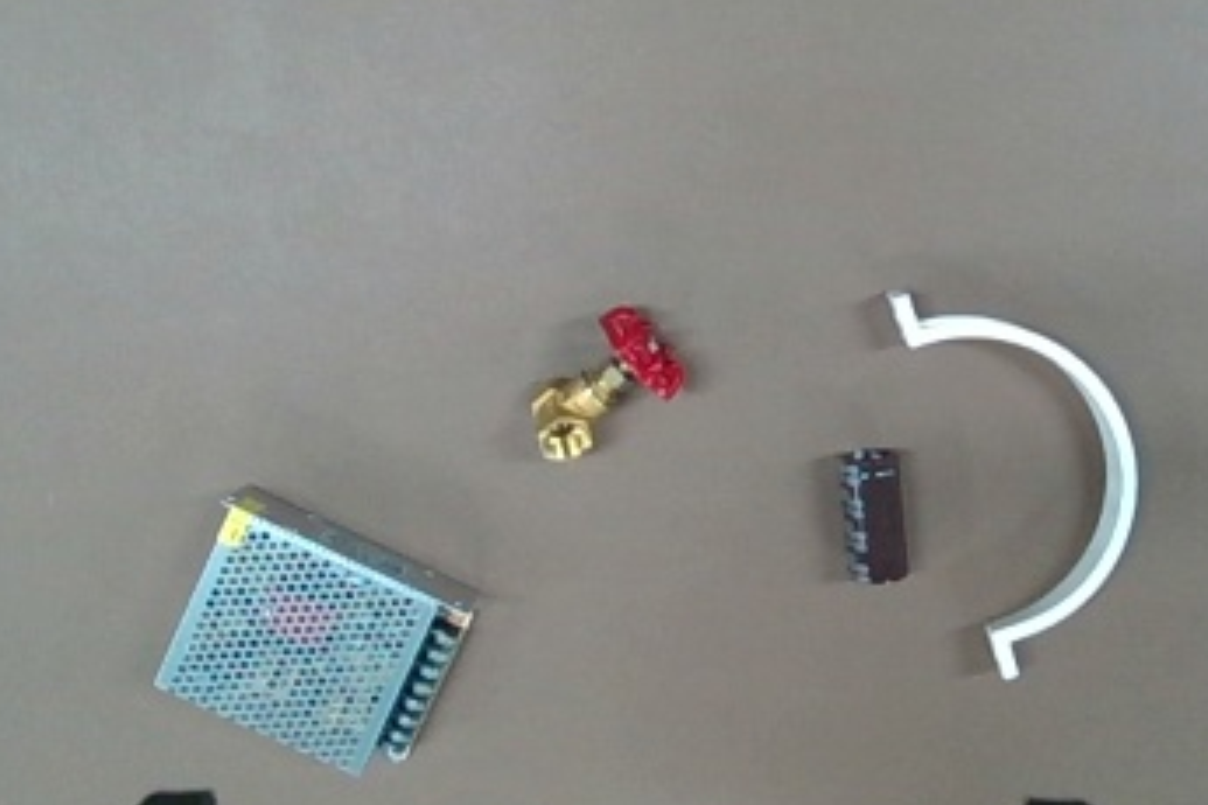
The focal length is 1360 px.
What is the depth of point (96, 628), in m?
0.685
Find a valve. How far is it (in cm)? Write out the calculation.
Position in the image: (572, 400)
Edges: (532, 422), (659, 342)
Apparent span = √((659 − 532)² + (422 − 342)²) = 150 px
Physical span ≈ 7.4 cm
Depth = focal length × physical span ÷ apparent span = 1360 × 7.4 ÷ 150 = 67.1 cm
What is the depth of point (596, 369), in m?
0.671
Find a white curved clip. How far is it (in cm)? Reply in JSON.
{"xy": [1118, 512], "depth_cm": 66.1}
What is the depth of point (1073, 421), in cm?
67.7
